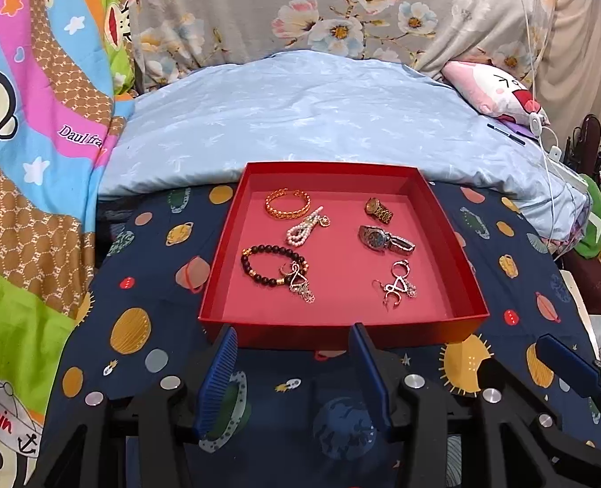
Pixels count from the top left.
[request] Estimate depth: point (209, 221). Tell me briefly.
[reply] It's roughly 348 mm from the lens.
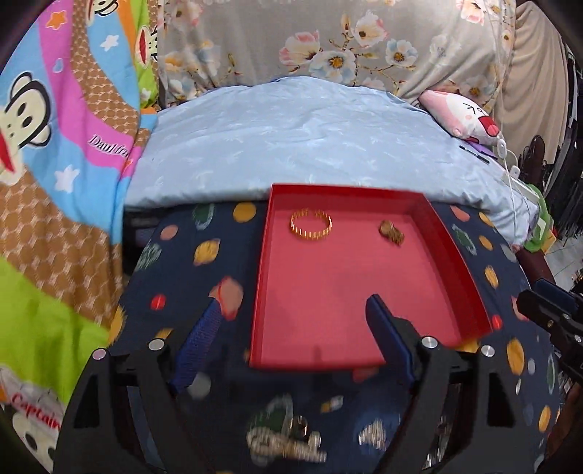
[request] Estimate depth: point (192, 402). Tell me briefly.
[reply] It's roughly 154 mm from the lens.
